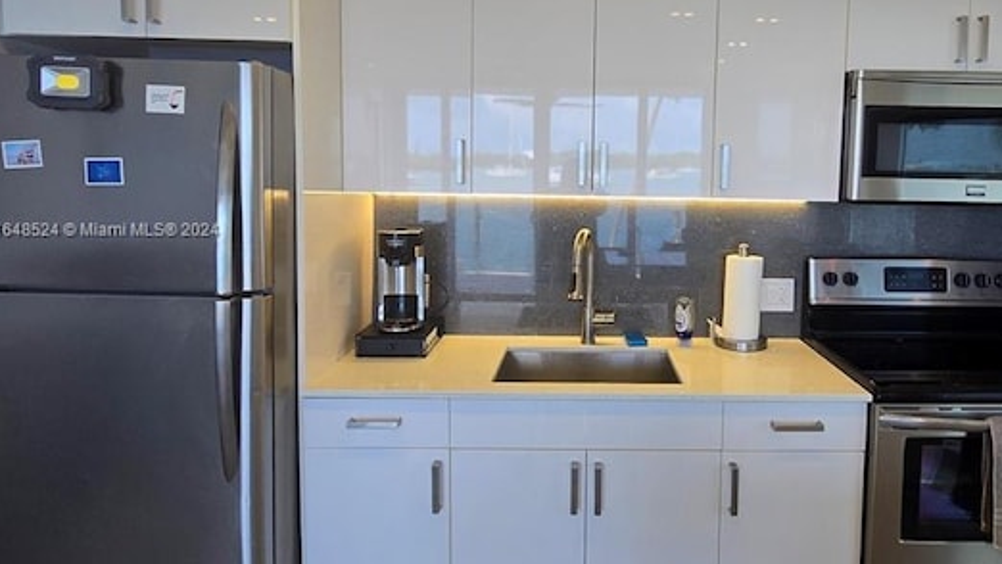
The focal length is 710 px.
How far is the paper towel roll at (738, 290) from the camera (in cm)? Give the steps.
Edge pixels: (744, 244), (738, 348)
True size ≈ 37.9 cm
Size in pixels = √((744 - 738)² + (348 - 244)²) = 104 px
Distance from the camera = focal length × true size / size in pixels = 710 × 37.9 / 104 = 258.7 cm
